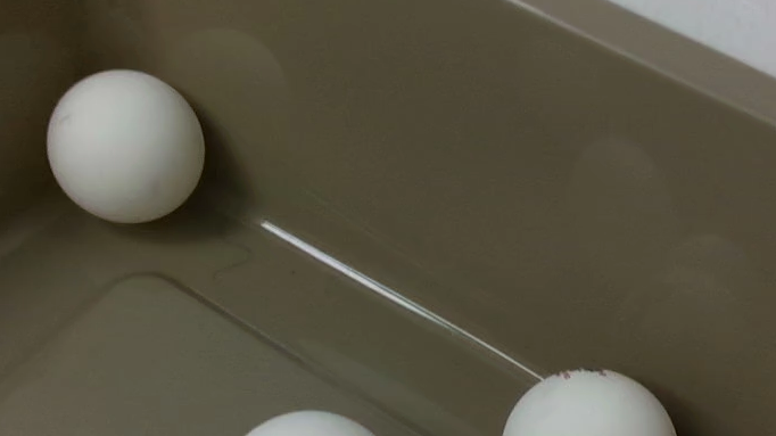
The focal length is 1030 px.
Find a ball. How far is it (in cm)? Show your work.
Position in the image: (126, 142)
Edge pixels: (101, 73), (150, 220)
Span in pixels = √((150 - 101)² + (220 - 73)²) = 155 px
Actual span ≈ 4.0 cm
Distance from the camera = focal length · actual span / span in pixels = 1030 · 4.0 / 155 = 26.6 cm
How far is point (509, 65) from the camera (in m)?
0.225
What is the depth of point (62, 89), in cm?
28.9
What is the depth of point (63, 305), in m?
0.283
